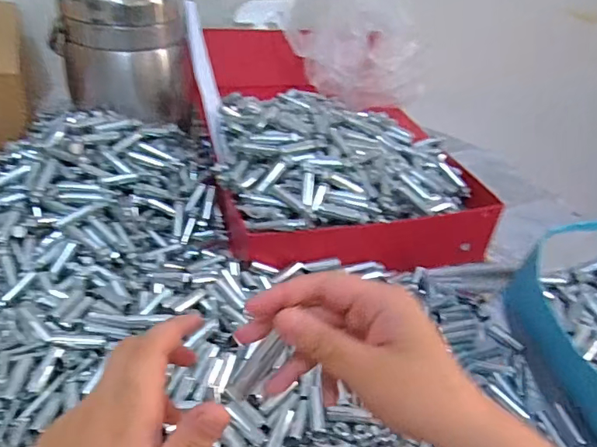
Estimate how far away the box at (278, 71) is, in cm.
62.8
